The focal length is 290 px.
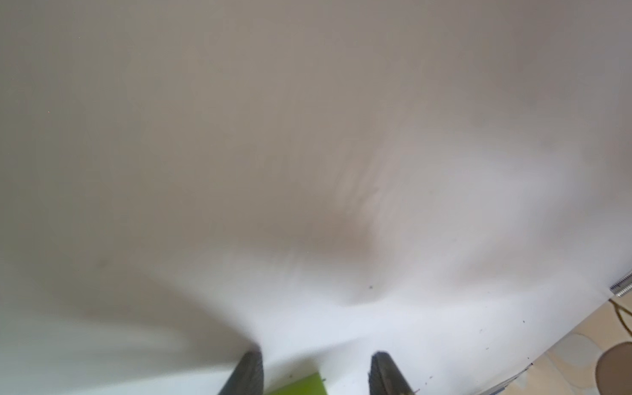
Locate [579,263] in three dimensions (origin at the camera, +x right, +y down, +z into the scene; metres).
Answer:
(0.196, 0.046, 0.211)

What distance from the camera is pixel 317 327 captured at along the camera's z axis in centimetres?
9.9

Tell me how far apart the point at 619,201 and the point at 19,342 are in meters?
0.250

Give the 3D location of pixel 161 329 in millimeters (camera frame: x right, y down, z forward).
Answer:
(-37, 30, 68)

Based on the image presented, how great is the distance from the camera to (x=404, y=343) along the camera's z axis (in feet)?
0.486

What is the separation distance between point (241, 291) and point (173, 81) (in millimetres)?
49

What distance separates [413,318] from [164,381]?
0.340 ft

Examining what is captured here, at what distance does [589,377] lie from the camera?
1.618 ft

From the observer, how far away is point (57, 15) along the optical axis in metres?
0.032

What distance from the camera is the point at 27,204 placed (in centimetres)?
4.1

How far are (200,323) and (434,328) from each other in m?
0.132

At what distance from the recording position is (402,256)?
95 mm

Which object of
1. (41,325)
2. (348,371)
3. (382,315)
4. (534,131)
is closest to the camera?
(41,325)

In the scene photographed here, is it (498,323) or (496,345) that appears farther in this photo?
(496,345)

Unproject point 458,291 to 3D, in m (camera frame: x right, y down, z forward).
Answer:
(0.068, 0.042, 0.136)

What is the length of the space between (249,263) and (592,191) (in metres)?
0.157

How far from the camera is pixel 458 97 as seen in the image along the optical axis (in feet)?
0.204

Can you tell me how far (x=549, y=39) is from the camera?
0.063 metres

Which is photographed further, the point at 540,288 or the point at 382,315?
the point at 540,288

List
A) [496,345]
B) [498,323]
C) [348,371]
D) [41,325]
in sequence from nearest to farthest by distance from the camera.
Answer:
[41,325] → [348,371] → [498,323] → [496,345]

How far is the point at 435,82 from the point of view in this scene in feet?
0.188

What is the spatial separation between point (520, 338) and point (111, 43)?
1.299 feet

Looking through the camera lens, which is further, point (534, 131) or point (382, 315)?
point (382, 315)
